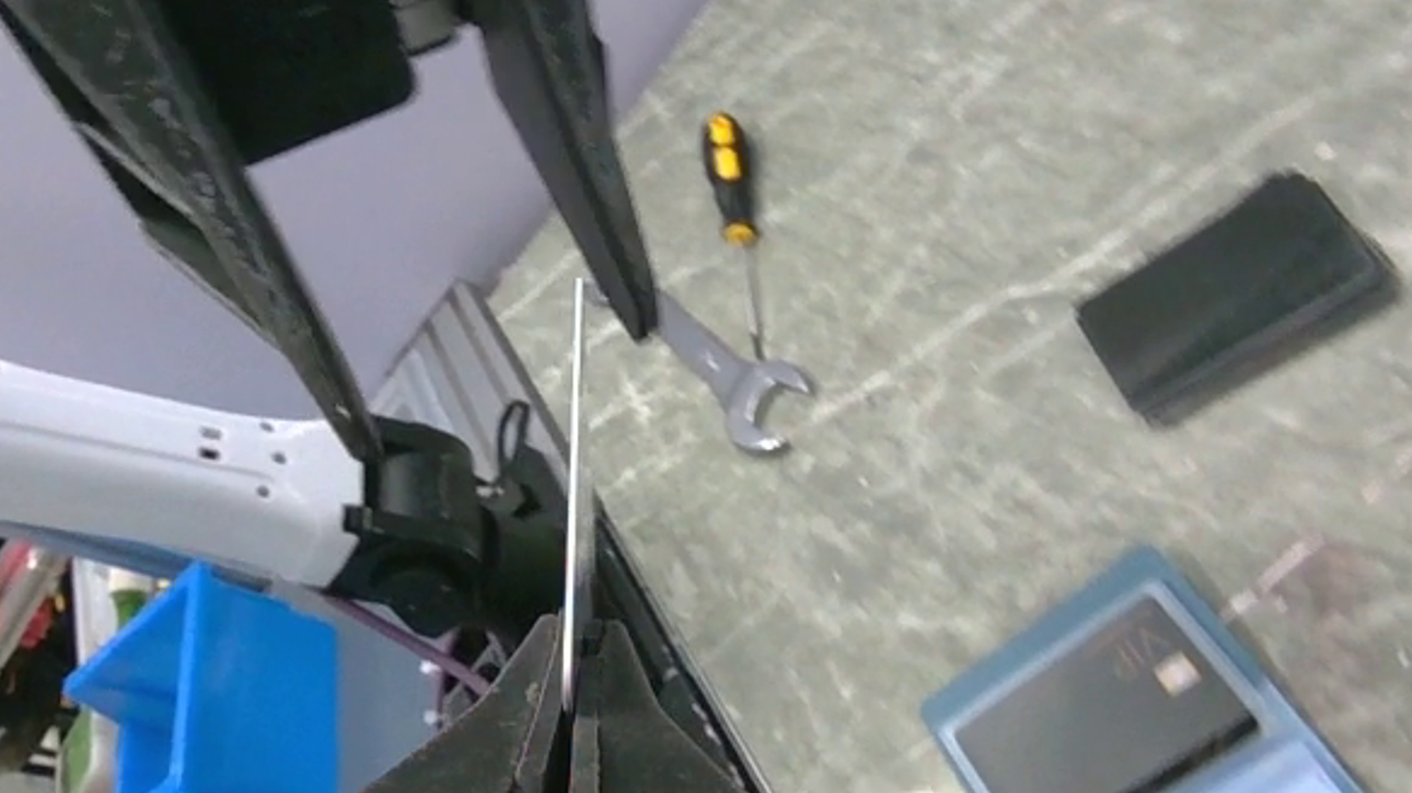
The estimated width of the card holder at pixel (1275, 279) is 2 in.
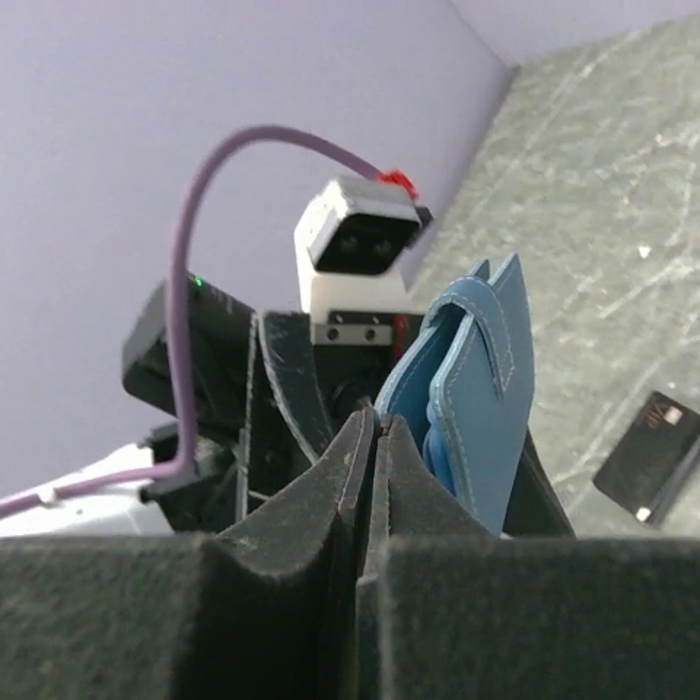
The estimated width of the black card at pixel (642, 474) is 2 in.
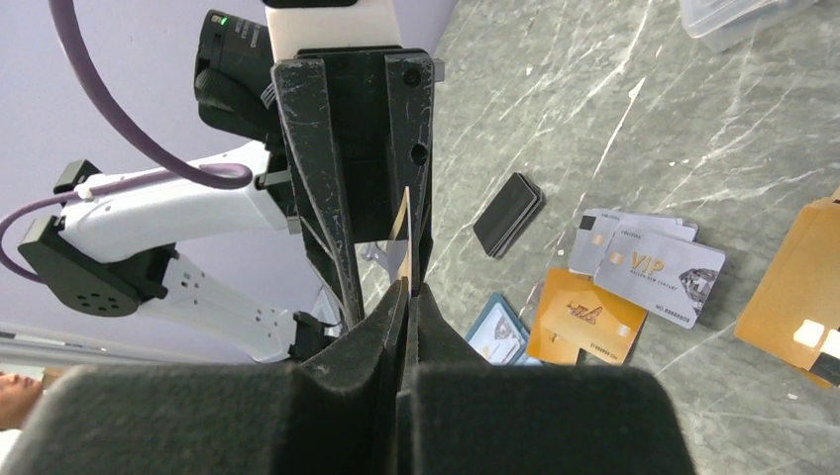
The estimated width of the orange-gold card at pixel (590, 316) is 2 in.
